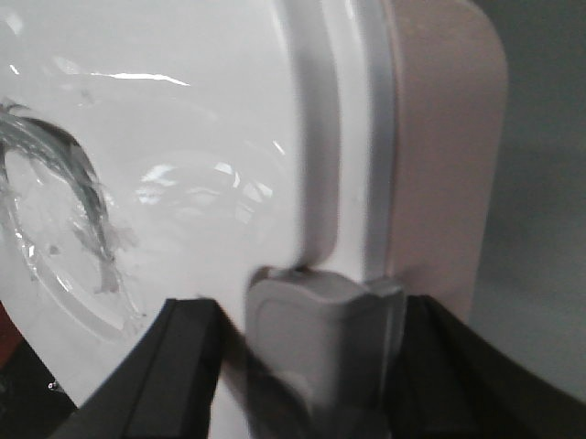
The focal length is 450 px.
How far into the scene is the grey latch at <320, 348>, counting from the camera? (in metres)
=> 0.084 metres
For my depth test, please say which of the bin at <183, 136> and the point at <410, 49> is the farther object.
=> The bin at <183, 136>
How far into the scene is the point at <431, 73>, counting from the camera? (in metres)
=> 0.081 metres
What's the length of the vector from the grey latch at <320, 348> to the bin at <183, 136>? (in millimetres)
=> 54 millimetres
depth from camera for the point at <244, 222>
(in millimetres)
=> 97 millimetres
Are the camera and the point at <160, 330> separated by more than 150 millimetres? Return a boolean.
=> False
